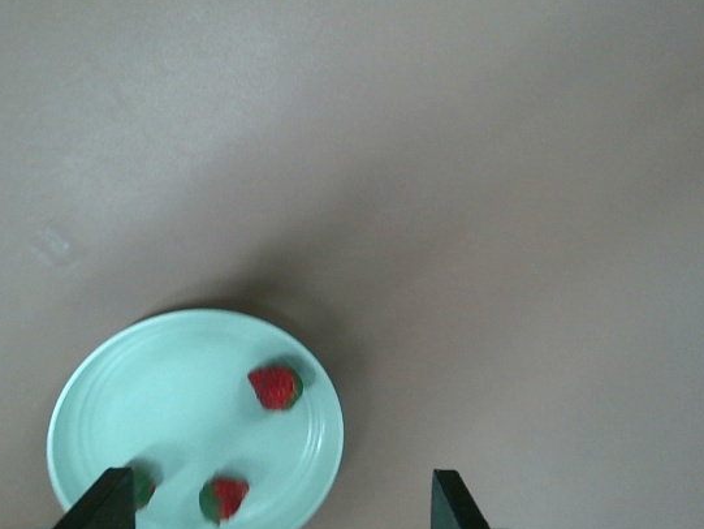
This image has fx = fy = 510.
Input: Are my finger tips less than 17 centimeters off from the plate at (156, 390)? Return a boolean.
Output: False
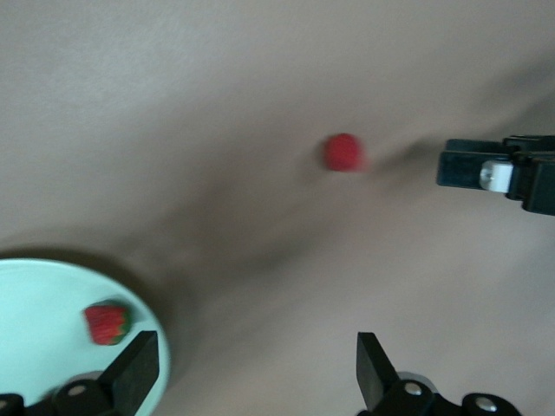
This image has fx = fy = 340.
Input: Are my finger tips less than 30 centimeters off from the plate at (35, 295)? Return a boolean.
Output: True
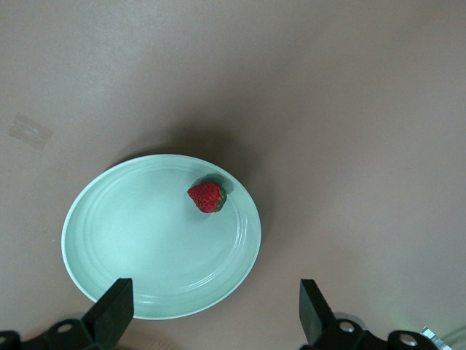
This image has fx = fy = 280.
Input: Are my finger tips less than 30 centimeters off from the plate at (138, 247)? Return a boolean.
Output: True
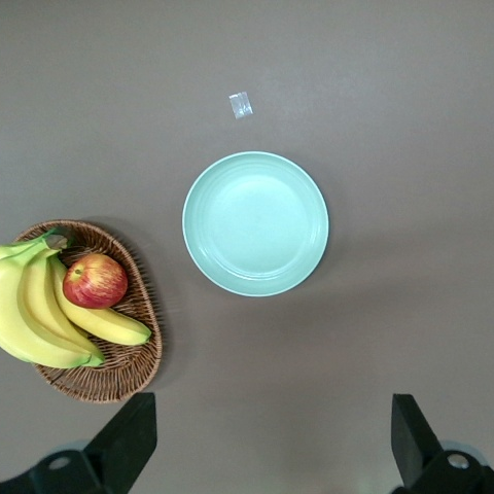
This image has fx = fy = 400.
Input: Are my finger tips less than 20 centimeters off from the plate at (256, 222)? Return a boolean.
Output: False
